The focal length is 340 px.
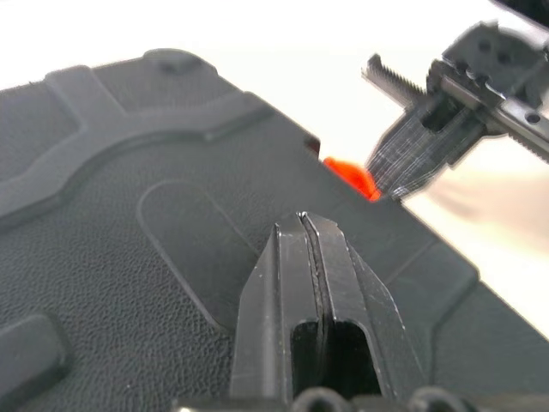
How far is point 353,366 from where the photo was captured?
0.057 meters

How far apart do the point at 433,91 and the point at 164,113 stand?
12.9cm

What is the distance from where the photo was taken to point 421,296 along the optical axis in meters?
0.110

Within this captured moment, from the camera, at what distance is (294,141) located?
0.153 m

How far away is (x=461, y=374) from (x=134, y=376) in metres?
0.091

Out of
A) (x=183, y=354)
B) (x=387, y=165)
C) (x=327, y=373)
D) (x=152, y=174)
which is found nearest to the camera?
(x=327, y=373)

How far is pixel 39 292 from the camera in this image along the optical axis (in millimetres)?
94

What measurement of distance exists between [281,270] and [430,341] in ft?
0.215

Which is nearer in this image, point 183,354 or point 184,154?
point 183,354

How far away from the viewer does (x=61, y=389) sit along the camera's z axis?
80 mm

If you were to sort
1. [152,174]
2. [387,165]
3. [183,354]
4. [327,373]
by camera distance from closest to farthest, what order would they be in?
[327,373], [183,354], [152,174], [387,165]

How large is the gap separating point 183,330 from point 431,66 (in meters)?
0.158

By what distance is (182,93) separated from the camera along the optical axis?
0.554ft

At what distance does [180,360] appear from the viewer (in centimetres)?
8.6

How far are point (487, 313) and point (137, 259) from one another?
11.4 centimetres

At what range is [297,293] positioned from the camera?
0.199 feet

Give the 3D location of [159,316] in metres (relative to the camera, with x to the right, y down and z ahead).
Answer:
(-0.032, 0.030, 0.092)

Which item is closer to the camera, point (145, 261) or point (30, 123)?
point (145, 261)

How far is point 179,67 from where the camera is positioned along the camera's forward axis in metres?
0.183

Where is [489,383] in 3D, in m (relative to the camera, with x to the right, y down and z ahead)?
(0.062, 0.051, 0.096)

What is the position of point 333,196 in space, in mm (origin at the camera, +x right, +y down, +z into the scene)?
(23, -4, 134)

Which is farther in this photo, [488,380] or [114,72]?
[114,72]
